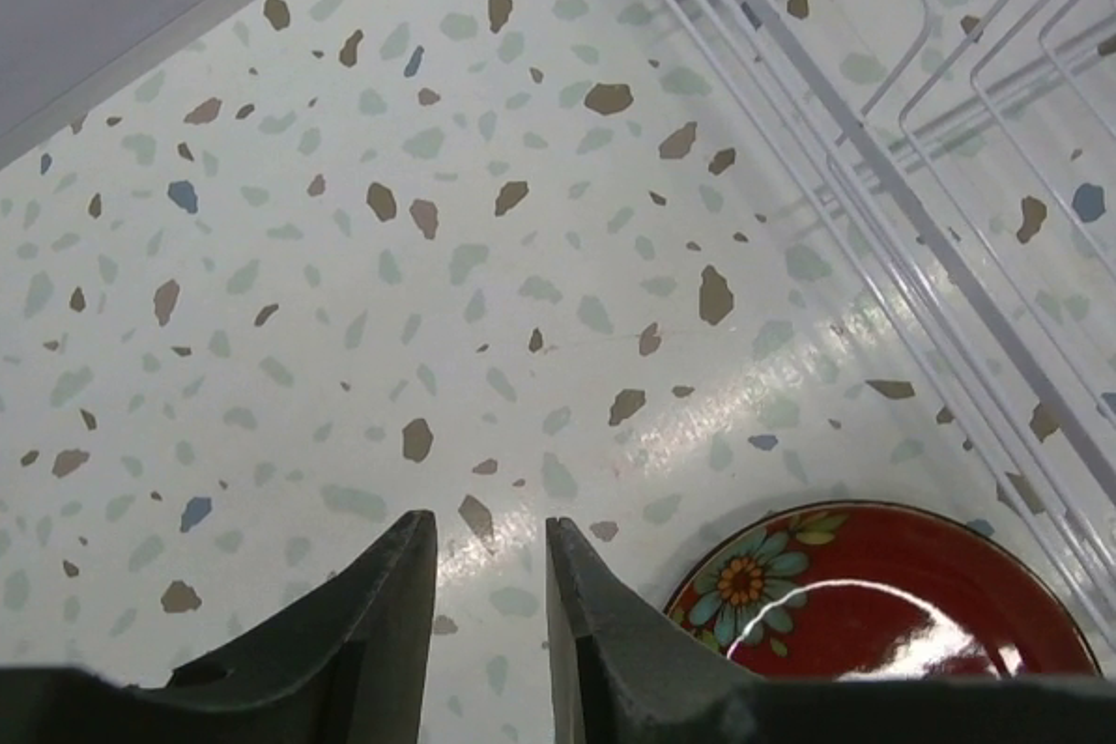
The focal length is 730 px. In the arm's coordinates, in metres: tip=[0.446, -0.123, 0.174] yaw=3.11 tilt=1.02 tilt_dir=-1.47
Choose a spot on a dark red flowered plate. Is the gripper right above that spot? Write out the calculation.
Dark red flowered plate: pixel (847, 589)
Spot straight below the gripper: (583, 532)
Offset right in the image ≈ 0.101 m
Offset up in the image ≈ -0.022 m
Image right, in the arm's axes = (cos(yaw), sin(yaw)) = (cos(3.11), sin(3.11)) = (-1.000, 0.032)
Image up, in the arm's axes = (-sin(yaw), cos(yaw)) = (-0.032, -1.000)
Move = offset right · image right + offset up · image up = 0.101 · (-1.000, 0.032) + (-0.022) · (-0.032, -1.000) = (-0.100, 0.025) m
Target = tip + move = (0.446, -0.123) + (-0.100, 0.025) = (0.346, -0.098) m
Length of the move = √((-0.100)² + 0.025²) = 0.103 m
Lined up (within 0.02 m)? 0.103 ≥ 0.02, so no
